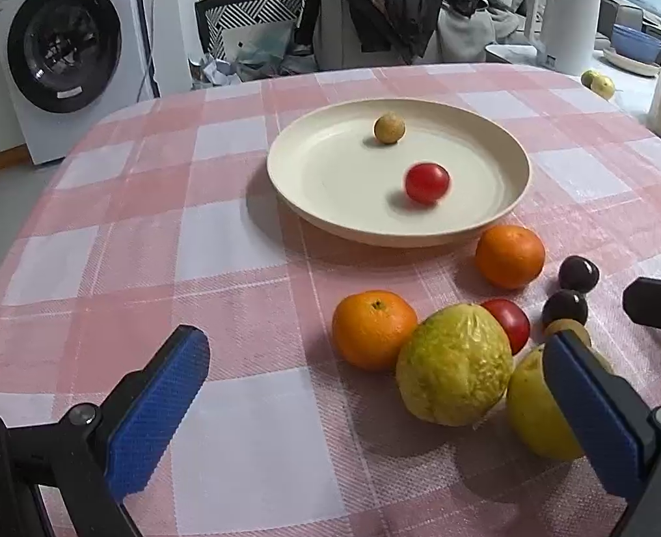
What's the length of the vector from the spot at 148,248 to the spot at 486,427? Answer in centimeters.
Roughly 23.5 centimeters in a straight line.
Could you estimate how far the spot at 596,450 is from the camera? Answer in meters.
Depth: 0.070 meters.
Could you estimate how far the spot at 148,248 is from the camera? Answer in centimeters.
Maybe 26.1 centimeters.
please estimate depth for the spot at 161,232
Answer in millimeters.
The depth is 272 millimeters.
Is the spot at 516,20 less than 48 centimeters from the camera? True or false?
false
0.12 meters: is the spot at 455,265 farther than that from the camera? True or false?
true
